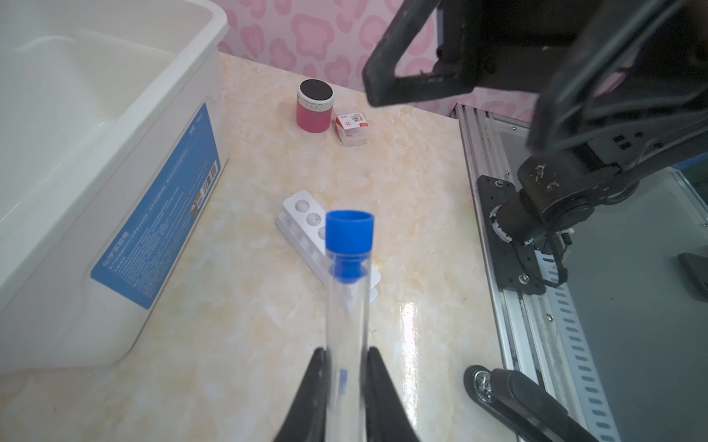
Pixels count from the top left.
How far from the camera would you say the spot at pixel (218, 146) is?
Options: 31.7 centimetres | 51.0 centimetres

31.7 centimetres

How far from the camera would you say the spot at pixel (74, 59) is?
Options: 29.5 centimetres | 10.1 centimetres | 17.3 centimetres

29.5 centimetres

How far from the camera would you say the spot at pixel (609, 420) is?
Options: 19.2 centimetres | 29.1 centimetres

29.1 centimetres

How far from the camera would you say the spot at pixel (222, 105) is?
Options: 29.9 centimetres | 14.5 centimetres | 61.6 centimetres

29.9 centimetres

